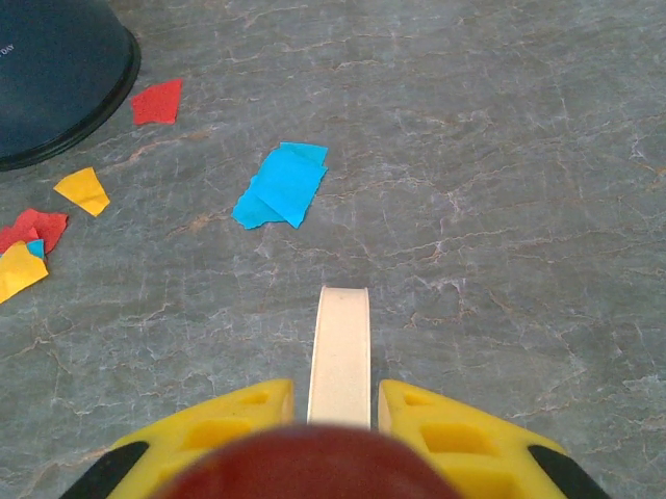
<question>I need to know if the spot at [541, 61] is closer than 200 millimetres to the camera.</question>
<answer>No</answer>
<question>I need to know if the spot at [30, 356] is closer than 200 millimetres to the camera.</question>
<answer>No</answer>
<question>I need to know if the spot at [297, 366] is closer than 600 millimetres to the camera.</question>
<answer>Yes</answer>
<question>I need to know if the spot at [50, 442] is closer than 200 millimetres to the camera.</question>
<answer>No</answer>
